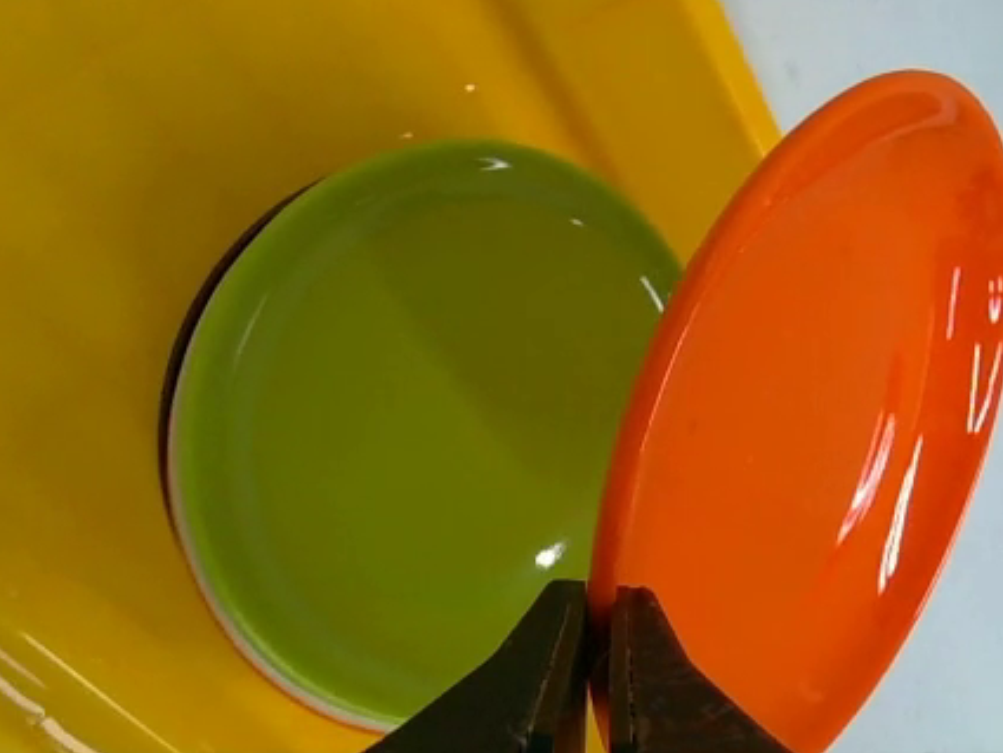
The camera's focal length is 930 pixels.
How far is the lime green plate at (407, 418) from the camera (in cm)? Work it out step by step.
True span ≈ 14.2 cm
Edge pixels: (310, 705), (484, 141)
Span in pixels = √((484 - 310)² + (705 - 141)²) = 590 px
Depth = focal length × true span / span in pixels = 930 × 14.2 / 590 = 22.4 cm
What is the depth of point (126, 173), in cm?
22.2
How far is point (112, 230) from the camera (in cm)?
22.2
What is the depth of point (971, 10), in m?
0.378
